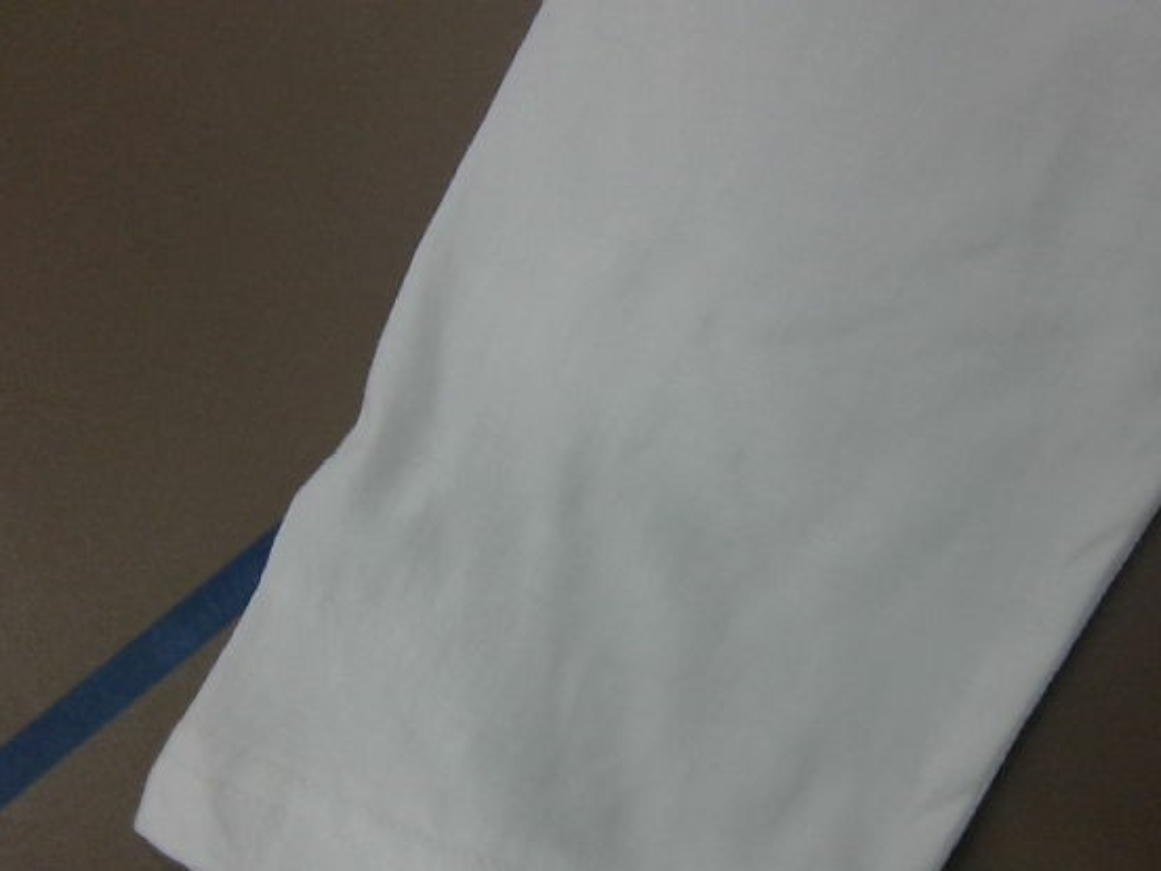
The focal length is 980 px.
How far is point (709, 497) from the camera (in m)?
0.18
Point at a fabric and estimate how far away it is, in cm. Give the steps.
Location: (821, 327)
Edges: (415, 260), (1093, 606)
Apparent size = sqrt((1093 - 415)**2 + (606 - 260)**2) = 761 px
Physical size ~ 14.1 cm
Distance from the camera = focal length * physical size / apparent size = 980 * 14.1 / 761 = 18.2 cm
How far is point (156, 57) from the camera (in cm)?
21.2
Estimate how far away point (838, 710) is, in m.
0.17
